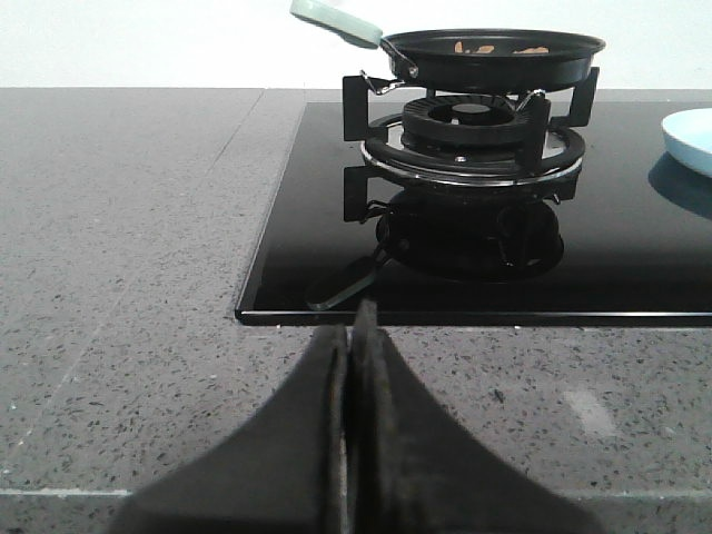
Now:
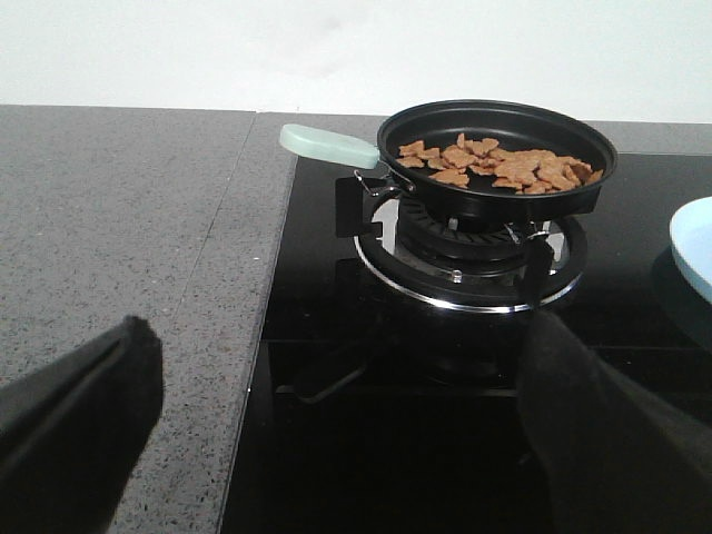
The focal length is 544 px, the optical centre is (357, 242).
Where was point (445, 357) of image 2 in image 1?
[453, 212]
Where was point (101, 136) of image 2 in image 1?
[119, 102]
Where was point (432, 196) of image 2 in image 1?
[434, 71]
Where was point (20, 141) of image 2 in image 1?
[43, 106]
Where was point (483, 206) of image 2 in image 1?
[483, 70]
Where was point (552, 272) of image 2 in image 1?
[552, 157]
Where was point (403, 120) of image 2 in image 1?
[403, 42]
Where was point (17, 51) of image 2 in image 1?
[42, 35]
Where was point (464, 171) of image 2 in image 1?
hidden
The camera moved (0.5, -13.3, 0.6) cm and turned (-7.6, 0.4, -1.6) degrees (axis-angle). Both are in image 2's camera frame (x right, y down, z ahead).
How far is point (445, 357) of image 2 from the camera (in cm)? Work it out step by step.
Same point in image 1: (453, 212)
Lens distortion: small
With the camera's turn undone = (453, 212) rotated by (7.6, -0.4, 1.6) degrees = (452, 141)
Shift in y = 141 − 357 = -216 px
Pixels from centre = 141 − 242 = -101 px
Depth = (focal length × move down − pixels from centre × move ahead) ÷ shift = (544 × (-13.3) − (-101) × 0.6) ÷ (-216) = (-7235.2 − (-60.6)) ÷ (-216) = -7174.6 ÷ (-216) = 33.2 cm
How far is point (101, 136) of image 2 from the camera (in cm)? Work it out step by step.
Same point in image 1: (119, 102)
Lens distortion: small
With the camera's turn undone = (119, 102) rotated by (7.6, -0.4, 1.6) degrees = (109, 14)
Shift in y = 14 − 136 = -122 px
Pixels from centre = 14 − 242 = -228 px
Depth = (focal length × move down − pixels from centre × move ahead) ÷ shift = (544 × (-13.3) − (-228) × 0.6) ÷ (-122) = (-7235.2 − (-136.8)) ÷ (-122) = -7098.4 ÷ (-122) = 58.2 cm
